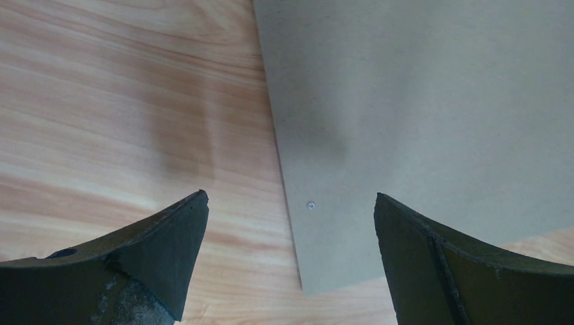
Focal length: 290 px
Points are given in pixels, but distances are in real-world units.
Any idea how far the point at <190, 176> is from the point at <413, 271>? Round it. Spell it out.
Twelve centimetres.
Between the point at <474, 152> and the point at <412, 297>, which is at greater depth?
The point at <474, 152>.
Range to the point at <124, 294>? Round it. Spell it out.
Eight centimetres.
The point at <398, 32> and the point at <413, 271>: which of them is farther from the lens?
The point at <398, 32>.
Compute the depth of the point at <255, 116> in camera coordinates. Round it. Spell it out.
Fifteen centimetres.
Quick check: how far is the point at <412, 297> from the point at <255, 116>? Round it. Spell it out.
Eleven centimetres.
